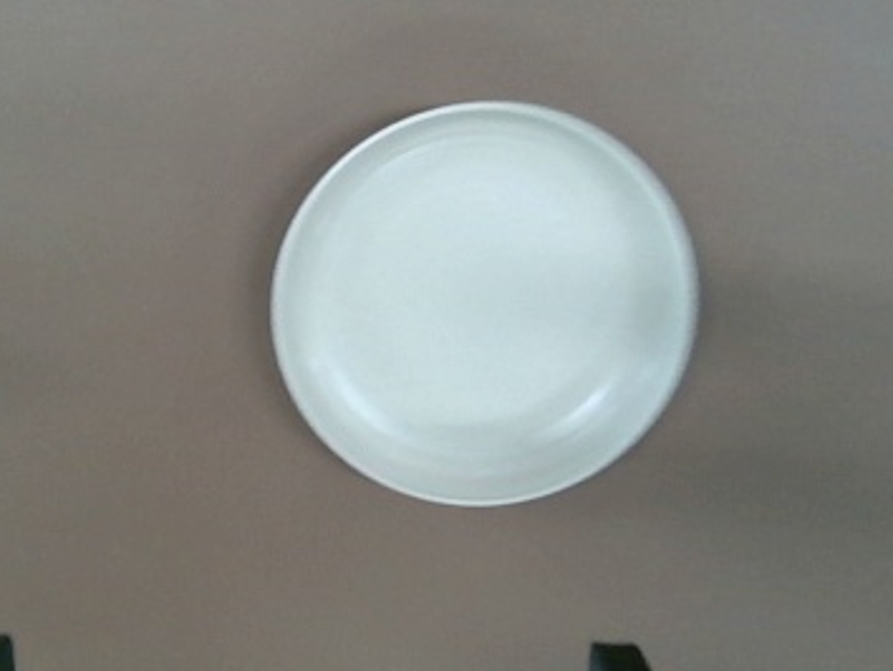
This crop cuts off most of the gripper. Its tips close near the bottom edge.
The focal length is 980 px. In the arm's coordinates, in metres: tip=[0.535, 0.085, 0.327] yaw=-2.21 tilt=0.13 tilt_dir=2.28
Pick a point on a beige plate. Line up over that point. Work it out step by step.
Beige plate: at (488, 298)
Spot straight below the gripper: (364, 271)
Gap right in the image ≈ 0.061 m
Gap up in the image ≈ -0.015 m
Image right, in the arm's axes = (cos(yaw), sin(yaw)) = (cos(-2.21), sin(-2.21)) = (-0.597, -0.803)
Image up, in the arm's axes = (-sin(yaw), cos(yaw)) = (0.803, -0.597)
Move = gap right × image right + gap up × image up = 0.061 × (-0.597, -0.803) + (-0.015) × (0.803, -0.597) = (-0.048, -0.040) m
New position = tip + move = (0.535, 0.085) + (-0.048, -0.040) = (0.487, 0.045) m
Length of the move = √((-0.048)² + (-0.040)²) = 0.062 m
Already lined up (within 0.02 m)? 0.062 ≥ 0.02, so no
